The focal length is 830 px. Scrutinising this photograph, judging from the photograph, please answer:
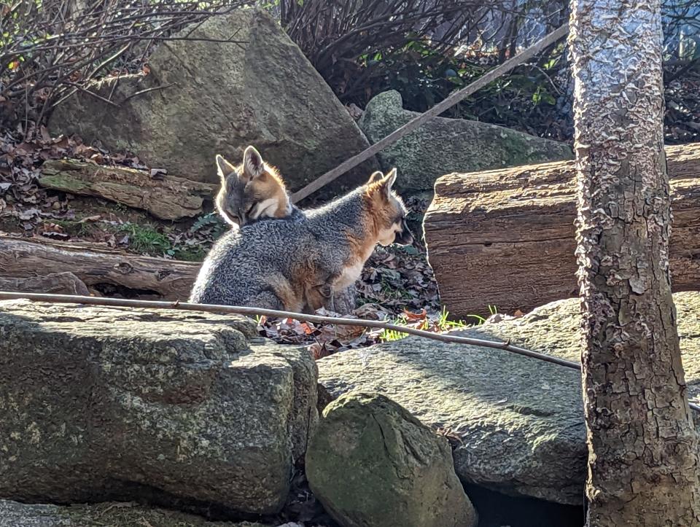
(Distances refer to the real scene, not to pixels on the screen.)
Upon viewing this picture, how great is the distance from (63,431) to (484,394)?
2055 mm

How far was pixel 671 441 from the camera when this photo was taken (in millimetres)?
3412

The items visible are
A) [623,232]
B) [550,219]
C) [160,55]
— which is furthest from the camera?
[160,55]

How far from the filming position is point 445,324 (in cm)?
671

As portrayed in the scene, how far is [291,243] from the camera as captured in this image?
7555 millimetres

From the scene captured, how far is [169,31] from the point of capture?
11508mm

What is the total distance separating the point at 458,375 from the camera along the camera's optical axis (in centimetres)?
457

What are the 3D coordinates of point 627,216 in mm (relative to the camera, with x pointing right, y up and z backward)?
(1097, 187, -3289)

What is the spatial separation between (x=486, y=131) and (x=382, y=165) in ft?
5.43

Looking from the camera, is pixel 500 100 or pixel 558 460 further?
pixel 500 100

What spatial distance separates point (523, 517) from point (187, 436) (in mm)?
1635

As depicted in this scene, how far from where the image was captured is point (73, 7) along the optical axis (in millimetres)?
10680

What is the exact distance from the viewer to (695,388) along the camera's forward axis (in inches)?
167

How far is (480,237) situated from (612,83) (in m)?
3.72

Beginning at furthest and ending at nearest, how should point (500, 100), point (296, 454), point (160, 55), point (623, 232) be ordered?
point (500, 100) > point (160, 55) > point (296, 454) > point (623, 232)

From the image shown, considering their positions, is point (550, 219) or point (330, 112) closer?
point (550, 219)

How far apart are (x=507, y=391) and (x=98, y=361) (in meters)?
2.05

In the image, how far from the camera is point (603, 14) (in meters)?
3.28

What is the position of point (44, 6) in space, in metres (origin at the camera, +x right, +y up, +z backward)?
(-3.80, 3.20, -10.38)

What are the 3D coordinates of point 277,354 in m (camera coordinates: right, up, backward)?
(-0.35, -0.44, -3.97)

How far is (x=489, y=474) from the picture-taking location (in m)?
3.79

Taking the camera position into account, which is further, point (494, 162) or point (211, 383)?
point (494, 162)

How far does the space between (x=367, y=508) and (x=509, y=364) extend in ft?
5.07
